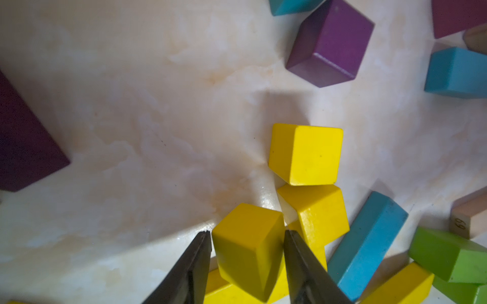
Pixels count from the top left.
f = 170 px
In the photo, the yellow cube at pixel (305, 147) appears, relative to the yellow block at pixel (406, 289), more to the left.
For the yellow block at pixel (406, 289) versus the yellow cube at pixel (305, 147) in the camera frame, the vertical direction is down.
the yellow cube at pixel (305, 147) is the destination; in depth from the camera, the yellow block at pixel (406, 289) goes closer
